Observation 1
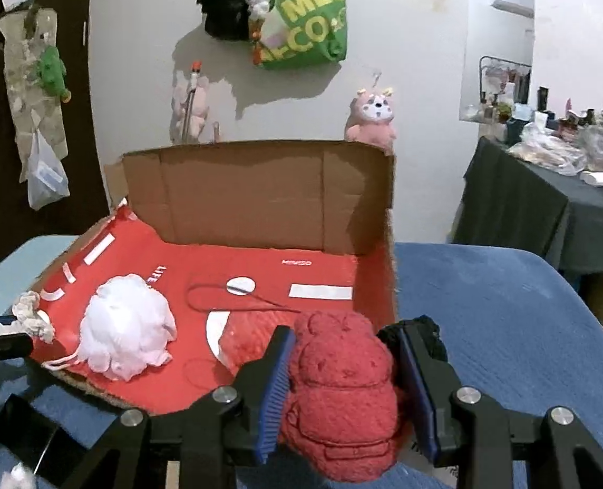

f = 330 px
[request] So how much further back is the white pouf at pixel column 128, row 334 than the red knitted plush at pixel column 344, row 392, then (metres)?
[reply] About 0.121 m
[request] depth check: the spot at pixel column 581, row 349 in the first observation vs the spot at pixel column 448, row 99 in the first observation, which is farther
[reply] The spot at pixel column 448, row 99 in the first observation
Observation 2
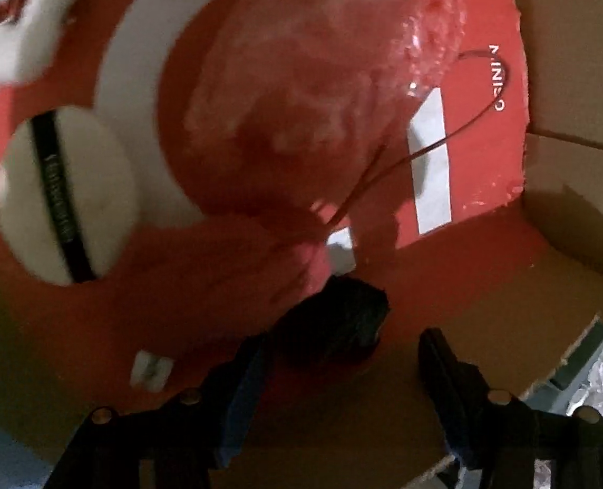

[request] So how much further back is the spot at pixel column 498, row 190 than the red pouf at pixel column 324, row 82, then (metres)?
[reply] About 0.085 m
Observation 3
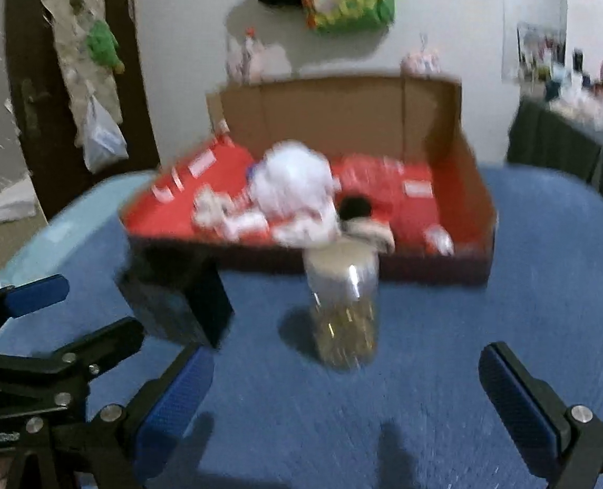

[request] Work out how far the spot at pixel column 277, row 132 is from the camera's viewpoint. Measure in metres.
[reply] About 0.468 m
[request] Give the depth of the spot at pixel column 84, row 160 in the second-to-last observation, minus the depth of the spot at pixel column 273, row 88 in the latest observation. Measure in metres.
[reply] -0.359 m
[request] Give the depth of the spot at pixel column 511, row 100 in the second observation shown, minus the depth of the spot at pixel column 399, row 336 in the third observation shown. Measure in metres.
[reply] -0.081 m
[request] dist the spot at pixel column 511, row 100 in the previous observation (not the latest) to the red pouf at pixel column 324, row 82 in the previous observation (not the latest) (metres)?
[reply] About 0.125 m
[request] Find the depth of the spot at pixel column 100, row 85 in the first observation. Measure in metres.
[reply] About 1.241 m
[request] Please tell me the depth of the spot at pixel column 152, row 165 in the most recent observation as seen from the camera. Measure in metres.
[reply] About 1.633 m
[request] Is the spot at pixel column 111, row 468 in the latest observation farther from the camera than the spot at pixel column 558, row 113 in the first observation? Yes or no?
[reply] No
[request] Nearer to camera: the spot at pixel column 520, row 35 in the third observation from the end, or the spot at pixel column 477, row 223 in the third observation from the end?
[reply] The spot at pixel column 477, row 223 in the third observation from the end
